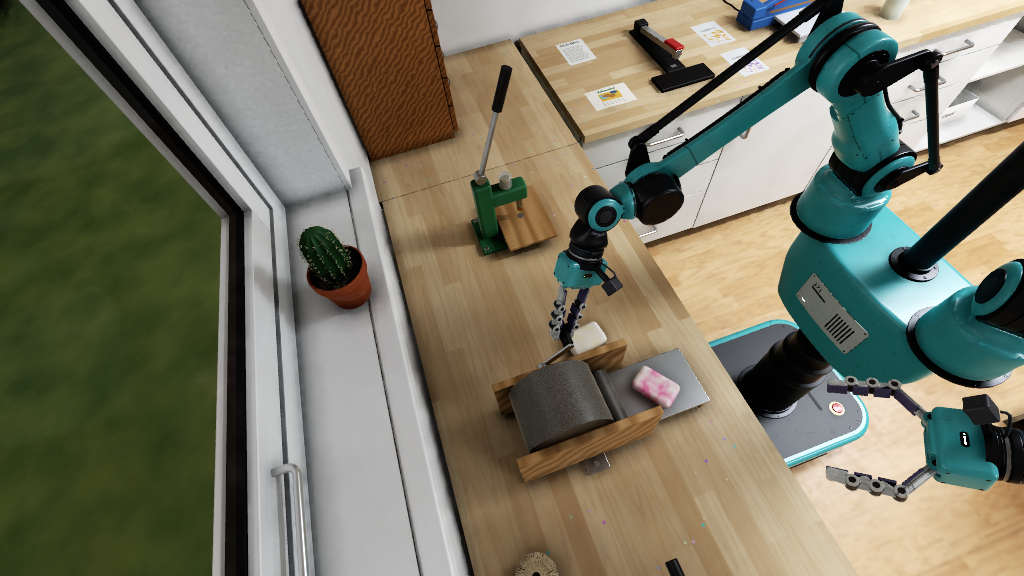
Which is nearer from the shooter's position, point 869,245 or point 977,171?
point 869,245

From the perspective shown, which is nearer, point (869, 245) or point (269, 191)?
point (269, 191)

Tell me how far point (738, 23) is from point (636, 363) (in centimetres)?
149.3

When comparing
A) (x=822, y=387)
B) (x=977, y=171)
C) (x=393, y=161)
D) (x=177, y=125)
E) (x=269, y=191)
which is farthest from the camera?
(x=977, y=171)

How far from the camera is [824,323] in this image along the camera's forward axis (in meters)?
1.089

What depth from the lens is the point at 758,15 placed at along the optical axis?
1.654 metres

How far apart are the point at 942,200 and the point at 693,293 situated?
138.6 cm

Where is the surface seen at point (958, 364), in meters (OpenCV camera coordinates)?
(0.802, 0.137, 0.823)

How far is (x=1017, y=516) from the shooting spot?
60.71 inches

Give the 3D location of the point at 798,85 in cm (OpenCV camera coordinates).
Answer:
(44.5, -31.4, 71.1)

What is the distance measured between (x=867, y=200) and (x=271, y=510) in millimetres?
1181

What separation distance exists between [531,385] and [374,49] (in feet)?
3.208

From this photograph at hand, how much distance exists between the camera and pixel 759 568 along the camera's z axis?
816mm

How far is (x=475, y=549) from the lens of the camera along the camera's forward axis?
869 millimetres

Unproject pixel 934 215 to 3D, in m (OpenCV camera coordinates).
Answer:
(2.051, -0.352, 2.225)

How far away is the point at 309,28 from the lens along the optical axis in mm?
1141

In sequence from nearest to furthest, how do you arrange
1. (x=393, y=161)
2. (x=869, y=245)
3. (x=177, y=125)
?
(x=177, y=125) < (x=869, y=245) < (x=393, y=161)

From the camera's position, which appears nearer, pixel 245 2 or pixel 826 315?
pixel 245 2

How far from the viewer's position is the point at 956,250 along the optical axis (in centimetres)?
211.0

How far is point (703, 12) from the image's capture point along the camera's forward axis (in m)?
1.795

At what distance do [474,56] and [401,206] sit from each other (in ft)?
2.564

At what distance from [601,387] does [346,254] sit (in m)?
0.554

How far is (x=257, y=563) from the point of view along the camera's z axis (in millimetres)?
463
